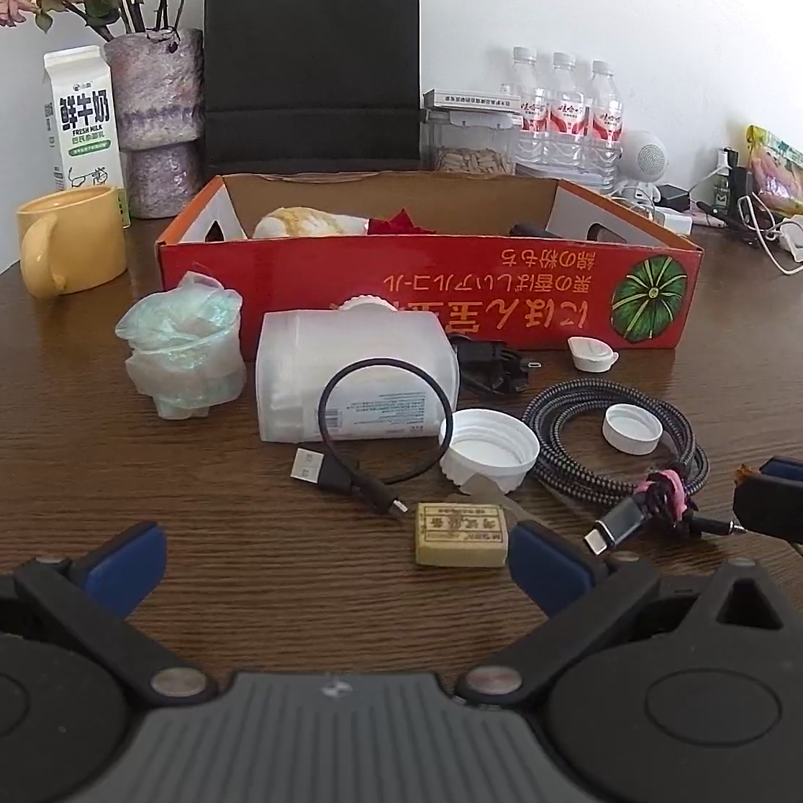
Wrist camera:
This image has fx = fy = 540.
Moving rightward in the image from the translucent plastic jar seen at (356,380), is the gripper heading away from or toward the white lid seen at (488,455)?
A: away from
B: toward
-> B
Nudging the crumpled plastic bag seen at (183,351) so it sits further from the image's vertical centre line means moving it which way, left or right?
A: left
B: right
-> A
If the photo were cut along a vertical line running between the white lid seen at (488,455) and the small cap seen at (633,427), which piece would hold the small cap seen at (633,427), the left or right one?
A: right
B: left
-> A
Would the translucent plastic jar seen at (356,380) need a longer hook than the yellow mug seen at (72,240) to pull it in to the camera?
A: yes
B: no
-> B
